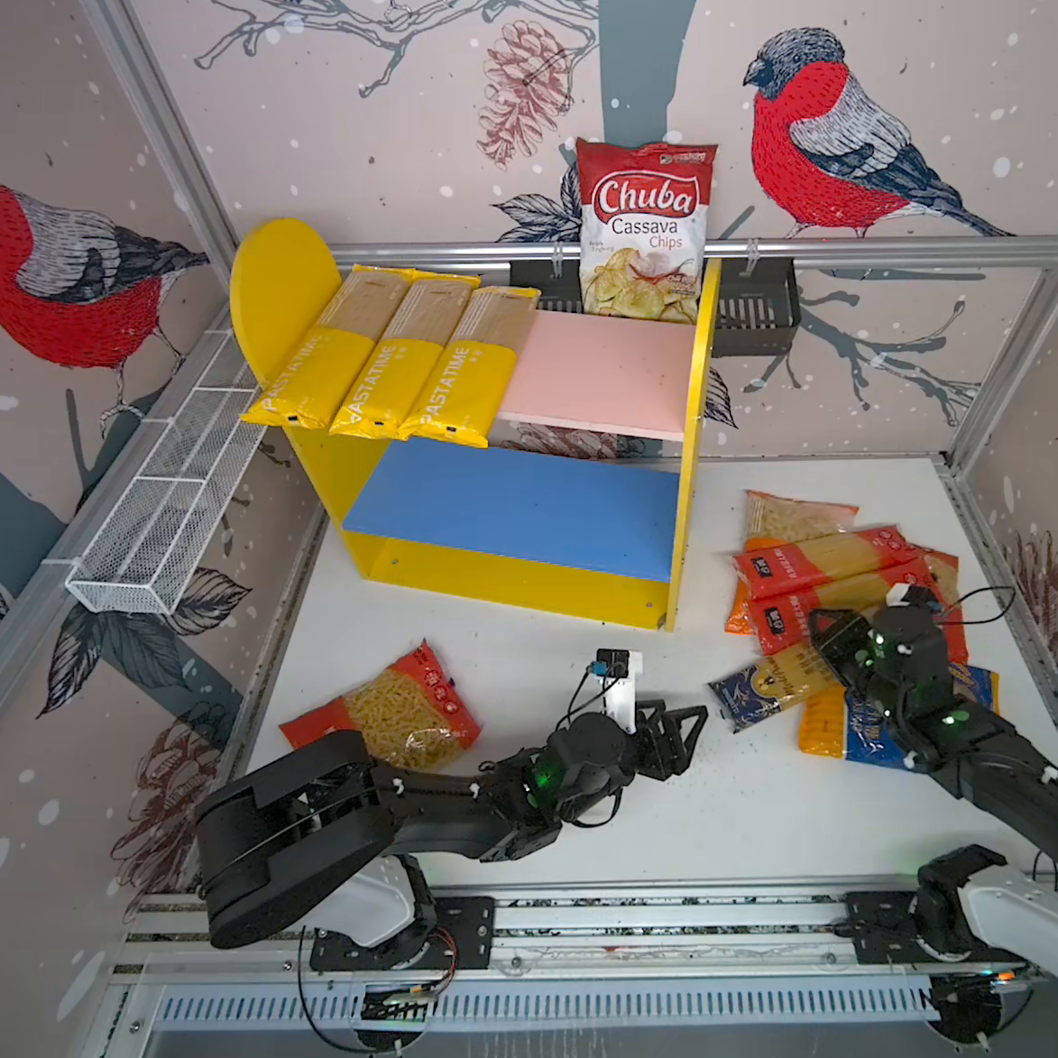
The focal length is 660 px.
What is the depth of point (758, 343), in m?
0.945
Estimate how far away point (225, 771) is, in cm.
92.3
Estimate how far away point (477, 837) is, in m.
0.577
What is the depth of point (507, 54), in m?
0.791
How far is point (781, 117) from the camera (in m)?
0.843
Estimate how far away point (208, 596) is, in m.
0.916
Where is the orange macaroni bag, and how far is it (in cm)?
(770, 519), 108.7 cm
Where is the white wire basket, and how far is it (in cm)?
(138, 559), 70.7 cm
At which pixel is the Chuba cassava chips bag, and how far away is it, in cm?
(644, 206), 85.8 cm
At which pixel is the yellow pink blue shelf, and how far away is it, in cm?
(580, 499), 98.7 cm
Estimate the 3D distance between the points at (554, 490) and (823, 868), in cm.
62.8
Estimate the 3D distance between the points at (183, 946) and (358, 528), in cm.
53.1
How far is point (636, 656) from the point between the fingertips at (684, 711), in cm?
11.8
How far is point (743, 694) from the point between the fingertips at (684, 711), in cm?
12.8
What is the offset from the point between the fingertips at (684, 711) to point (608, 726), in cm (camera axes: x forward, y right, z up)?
-15.8, -9.2, 3.2
